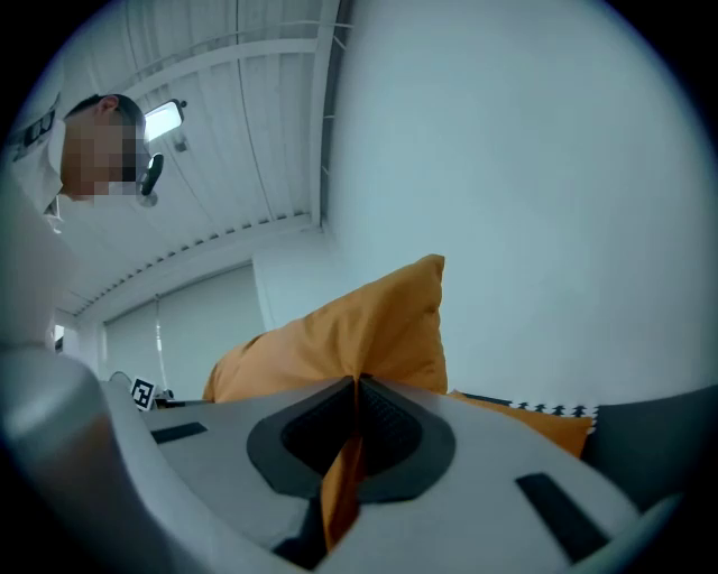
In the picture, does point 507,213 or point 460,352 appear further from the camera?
point 460,352

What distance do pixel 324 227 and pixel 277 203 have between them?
69.6 cm

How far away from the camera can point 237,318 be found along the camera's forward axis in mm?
1855

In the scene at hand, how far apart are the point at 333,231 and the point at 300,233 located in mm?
517

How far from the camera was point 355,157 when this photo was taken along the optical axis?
3.412ft

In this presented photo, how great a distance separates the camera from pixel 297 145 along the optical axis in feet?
4.38

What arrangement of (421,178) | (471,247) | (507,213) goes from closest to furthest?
(507,213) → (471,247) → (421,178)

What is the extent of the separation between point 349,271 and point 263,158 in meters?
1.52

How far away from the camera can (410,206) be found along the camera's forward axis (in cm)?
71.6

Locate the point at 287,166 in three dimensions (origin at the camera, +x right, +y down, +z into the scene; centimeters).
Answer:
(-75.5, -131.4, 151.1)

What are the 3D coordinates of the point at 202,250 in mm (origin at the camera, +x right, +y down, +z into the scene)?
(-2087, -512, 1771)

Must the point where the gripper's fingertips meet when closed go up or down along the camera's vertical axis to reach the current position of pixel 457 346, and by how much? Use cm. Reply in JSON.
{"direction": "down", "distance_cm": 20.2}

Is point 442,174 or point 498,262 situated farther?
point 442,174

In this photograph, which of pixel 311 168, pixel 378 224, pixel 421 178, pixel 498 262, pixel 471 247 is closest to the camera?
pixel 498 262

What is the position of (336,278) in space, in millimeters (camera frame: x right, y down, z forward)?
(-273, -124, 2069)

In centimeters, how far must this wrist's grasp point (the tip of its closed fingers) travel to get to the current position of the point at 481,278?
56.8

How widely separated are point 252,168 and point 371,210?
140.9 cm

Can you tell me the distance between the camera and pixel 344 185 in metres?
1.36

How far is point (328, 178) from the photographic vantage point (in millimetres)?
1729

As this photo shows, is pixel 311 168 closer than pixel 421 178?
No

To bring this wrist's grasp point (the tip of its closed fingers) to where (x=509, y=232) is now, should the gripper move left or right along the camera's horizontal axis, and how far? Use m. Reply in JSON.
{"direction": "right", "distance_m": 0.419}

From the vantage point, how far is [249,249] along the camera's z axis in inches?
80.57

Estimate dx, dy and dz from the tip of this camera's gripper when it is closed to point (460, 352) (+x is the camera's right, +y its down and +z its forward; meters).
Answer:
(0.450, 0.225, 0.538)

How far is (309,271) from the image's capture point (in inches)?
80.44

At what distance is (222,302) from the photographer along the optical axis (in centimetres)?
188.3

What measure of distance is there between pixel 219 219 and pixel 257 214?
496mm

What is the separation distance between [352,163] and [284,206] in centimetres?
130.8
